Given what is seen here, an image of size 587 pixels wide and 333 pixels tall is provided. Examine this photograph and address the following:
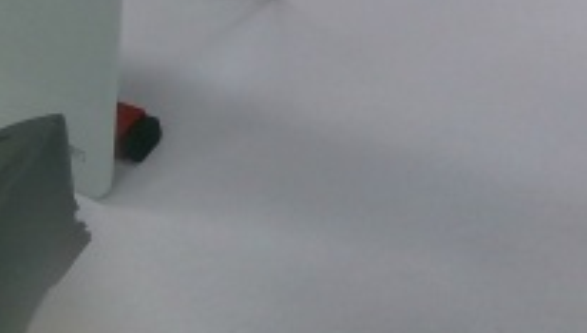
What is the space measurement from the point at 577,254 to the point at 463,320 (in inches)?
1.71

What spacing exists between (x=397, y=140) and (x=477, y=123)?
32mm

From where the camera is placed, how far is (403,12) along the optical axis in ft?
0.93

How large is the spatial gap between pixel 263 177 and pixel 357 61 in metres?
0.08

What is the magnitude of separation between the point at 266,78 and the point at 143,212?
80 mm

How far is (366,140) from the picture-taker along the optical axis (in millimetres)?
224

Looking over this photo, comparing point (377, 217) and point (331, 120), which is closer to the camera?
point (377, 217)

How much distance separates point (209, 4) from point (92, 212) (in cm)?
13.2

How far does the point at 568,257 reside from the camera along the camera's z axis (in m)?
0.19

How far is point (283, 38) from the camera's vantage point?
10.68 inches

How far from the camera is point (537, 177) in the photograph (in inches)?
8.26

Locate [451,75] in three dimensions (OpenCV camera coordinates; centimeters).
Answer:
(6.4, -3.7, 25.1)

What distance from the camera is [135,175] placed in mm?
213

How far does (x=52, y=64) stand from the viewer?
0.636 ft

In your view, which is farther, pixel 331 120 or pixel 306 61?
pixel 306 61

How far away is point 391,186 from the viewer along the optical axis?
8.19 inches

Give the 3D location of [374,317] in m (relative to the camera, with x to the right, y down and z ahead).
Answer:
(0.022, 0.041, 0.173)

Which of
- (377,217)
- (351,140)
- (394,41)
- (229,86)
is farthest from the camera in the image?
(394,41)

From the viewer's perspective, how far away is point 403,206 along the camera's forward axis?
0.20 meters

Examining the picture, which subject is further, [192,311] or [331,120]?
[331,120]

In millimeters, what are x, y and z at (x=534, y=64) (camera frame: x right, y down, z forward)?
(100, -43, 255)

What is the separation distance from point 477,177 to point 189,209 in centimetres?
9.6

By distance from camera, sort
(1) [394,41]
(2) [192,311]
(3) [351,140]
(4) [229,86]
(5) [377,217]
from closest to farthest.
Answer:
1. (2) [192,311]
2. (5) [377,217]
3. (3) [351,140]
4. (4) [229,86]
5. (1) [394,41]
